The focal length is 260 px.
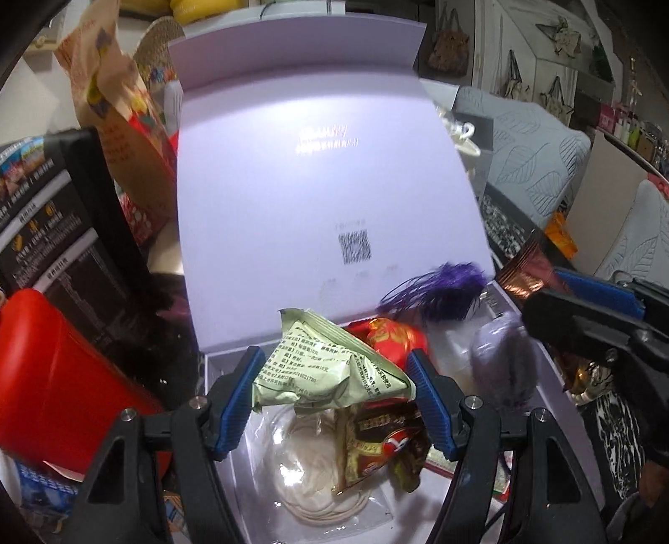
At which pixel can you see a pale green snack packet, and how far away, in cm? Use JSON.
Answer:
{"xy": [326, 369], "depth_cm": 9.5}

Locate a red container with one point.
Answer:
[53, 377]

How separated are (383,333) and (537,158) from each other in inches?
23.48

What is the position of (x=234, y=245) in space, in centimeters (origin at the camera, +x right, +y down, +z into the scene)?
(-6.3, -1.7, 15.3)

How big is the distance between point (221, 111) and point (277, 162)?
2.88 inches

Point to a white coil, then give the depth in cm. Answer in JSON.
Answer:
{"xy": [318, 465], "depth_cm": 12.6}

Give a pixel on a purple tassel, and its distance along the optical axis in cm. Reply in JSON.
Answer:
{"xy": [443, 289], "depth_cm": 14.3}

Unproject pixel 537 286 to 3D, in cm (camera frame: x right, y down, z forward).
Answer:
(7.7, 0.4, 7.5)

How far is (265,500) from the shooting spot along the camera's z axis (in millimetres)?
117

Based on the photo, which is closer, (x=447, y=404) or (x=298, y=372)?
(x=447, y=404)

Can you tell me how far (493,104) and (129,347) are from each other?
0.892 meters

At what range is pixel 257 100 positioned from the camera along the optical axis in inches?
6.59

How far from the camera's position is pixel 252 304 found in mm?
151

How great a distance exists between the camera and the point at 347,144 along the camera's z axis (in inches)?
6.75

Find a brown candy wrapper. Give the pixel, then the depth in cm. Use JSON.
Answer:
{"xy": [381, 444], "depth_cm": 10.8}

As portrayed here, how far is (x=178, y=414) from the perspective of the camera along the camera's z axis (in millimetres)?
62

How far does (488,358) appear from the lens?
0.360ft

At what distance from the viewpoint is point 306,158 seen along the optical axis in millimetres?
166

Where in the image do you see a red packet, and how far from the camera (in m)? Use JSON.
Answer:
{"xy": [393, 337], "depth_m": 0.124}

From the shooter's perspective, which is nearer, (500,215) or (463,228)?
(463,228)

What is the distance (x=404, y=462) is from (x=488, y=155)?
372mm

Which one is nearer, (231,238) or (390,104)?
(231,238)

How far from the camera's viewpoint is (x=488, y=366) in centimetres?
10.9
